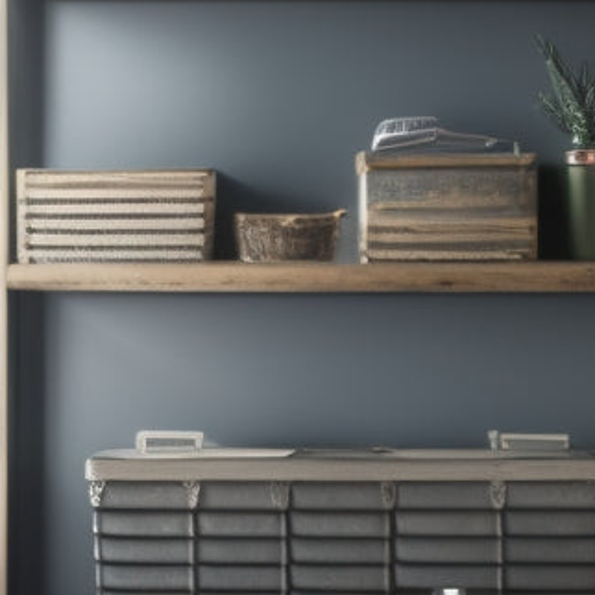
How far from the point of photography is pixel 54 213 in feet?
8.97

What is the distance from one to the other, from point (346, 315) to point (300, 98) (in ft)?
1.41

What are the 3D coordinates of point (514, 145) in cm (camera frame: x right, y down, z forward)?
(40, -28, 283)

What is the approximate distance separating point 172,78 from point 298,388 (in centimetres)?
65

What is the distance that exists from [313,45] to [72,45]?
1.53 feet

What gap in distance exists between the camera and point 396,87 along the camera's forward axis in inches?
118

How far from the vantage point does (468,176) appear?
276 cm

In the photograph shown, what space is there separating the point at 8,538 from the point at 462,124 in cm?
118

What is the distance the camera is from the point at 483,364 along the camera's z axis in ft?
9.77

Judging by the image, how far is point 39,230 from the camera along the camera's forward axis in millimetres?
2741

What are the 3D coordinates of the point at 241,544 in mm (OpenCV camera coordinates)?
(-100, 440, 2685)

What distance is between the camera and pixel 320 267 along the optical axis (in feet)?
8.87

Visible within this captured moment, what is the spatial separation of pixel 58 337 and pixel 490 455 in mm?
873

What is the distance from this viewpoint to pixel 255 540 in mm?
2685

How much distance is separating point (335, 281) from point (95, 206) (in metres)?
0.45

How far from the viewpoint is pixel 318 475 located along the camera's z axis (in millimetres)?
2684

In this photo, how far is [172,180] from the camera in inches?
108

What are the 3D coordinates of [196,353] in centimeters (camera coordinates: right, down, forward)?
(-20, 11, 297)
